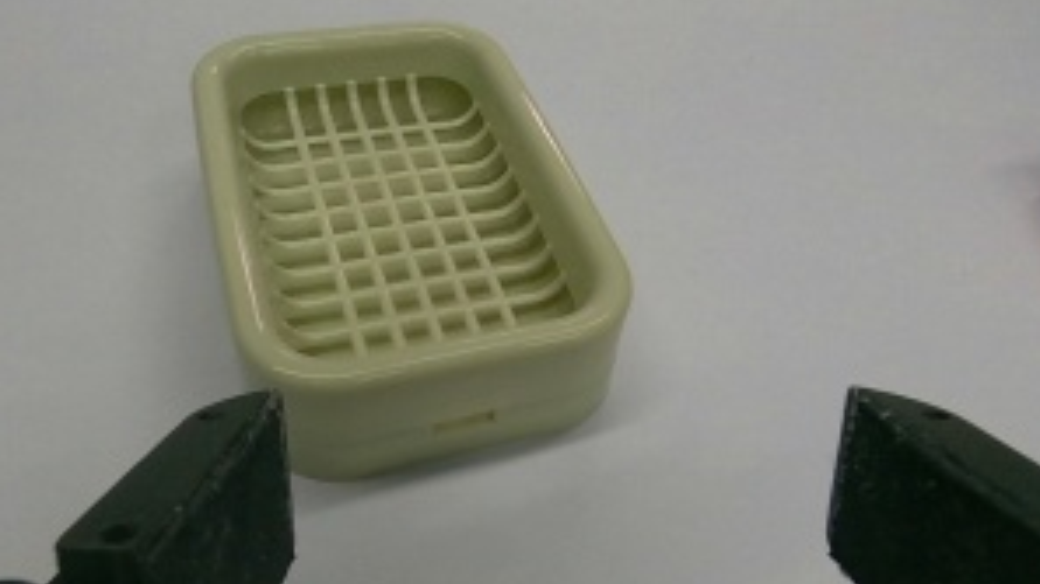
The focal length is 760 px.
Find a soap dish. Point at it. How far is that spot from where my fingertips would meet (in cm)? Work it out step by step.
Where the fingertips would meet: pixel (548, 442), depth ~ 11.4 cm
Soap dish: pixel (428, 285), depth ~ 17.9 cm
Ahead = object depth - fingertip depth = 17.9 - 11.4 = 6.5 cm
Right of the fingertips ~ -2.2 cm
Down from the fingertips ~ -3.3 cm
Total distance = sqrt(ahead**2 + right**2 + down**2) = sqrt(6.5**2 + (-2.2)**2 + (-3.3)**2) = 7.6 cm
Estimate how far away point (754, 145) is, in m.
0.250
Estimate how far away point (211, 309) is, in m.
0.191
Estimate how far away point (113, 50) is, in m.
0.250
